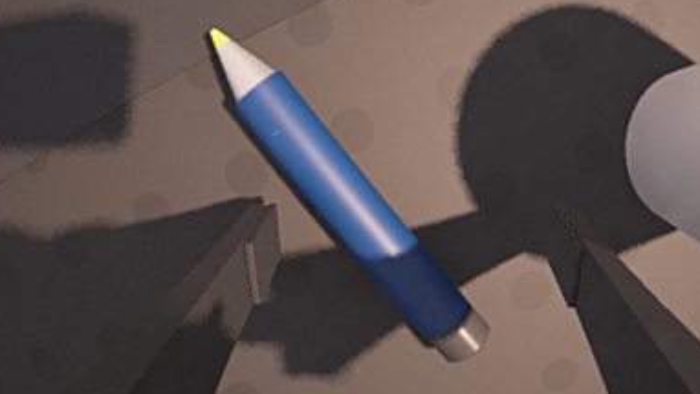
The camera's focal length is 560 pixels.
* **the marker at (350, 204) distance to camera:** 5.7 inches
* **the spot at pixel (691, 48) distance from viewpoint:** 5.9 inches
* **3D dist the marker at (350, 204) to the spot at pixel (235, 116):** 1.8 inches
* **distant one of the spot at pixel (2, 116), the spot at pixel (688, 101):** The spot at pixel (2, 116)
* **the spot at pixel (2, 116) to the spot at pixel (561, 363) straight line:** 8.0 inches
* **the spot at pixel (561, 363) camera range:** 6.6 inches
